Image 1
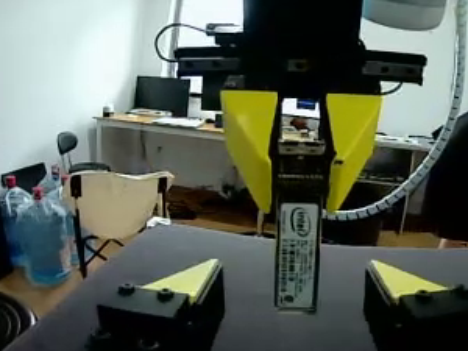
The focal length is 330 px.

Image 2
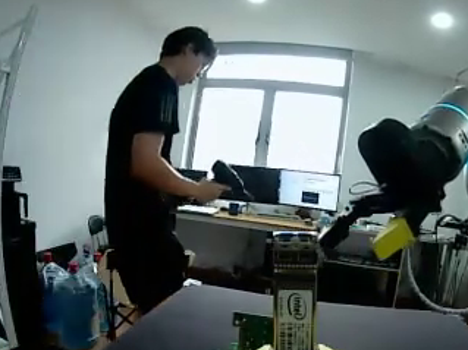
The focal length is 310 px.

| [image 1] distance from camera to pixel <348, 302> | 0.40 m |
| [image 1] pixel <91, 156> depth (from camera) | 2.74 m |
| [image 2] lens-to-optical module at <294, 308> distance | 0.11 m |
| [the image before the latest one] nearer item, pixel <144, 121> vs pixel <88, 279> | pixel <88, 279> |
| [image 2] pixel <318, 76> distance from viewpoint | 3.15 m |
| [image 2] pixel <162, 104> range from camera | 0.92 m |
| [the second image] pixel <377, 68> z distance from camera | 2.94 m |
